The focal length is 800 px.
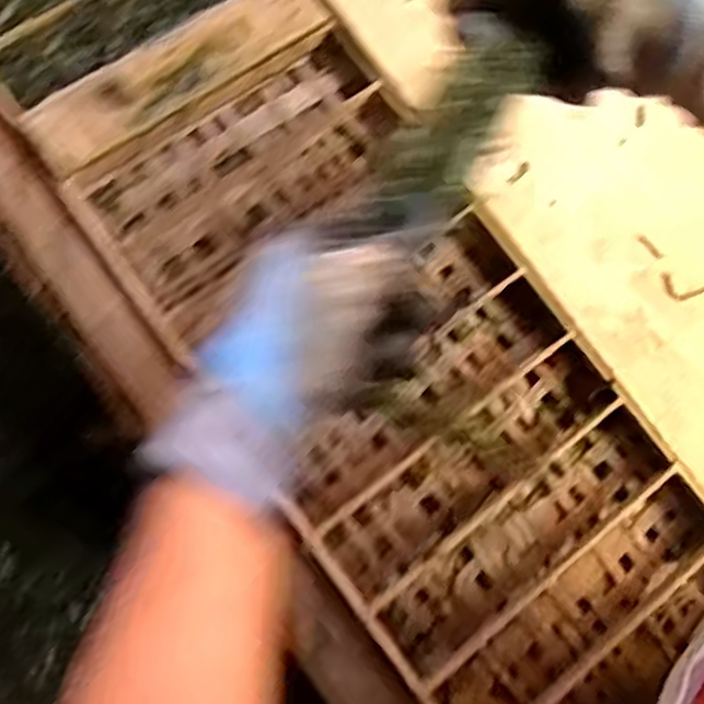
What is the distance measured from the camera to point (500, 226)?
0.582 metres

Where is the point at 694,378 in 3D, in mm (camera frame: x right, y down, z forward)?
(253, 20, 569)

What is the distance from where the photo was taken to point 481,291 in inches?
23.62

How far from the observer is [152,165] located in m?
0.615

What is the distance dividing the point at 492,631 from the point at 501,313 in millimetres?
221

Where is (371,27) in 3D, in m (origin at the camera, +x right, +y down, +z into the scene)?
(0.015, -0.248, 0.593)

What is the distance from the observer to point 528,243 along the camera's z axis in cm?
58.2

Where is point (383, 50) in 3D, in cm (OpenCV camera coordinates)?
(2.4, -22.9, 59.1)

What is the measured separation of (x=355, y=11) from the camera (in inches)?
23.41

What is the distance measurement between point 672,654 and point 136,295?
44.9 centimetres

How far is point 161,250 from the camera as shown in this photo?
23.62 inches

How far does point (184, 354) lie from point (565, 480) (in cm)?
28.4

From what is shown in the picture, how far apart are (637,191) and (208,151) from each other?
1.069 feet

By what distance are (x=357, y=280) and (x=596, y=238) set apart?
0.280m

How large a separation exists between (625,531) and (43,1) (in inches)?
22.77

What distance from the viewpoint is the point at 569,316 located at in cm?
57.5

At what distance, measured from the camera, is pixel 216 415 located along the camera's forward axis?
1.128ft

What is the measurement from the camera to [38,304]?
2.150 ft
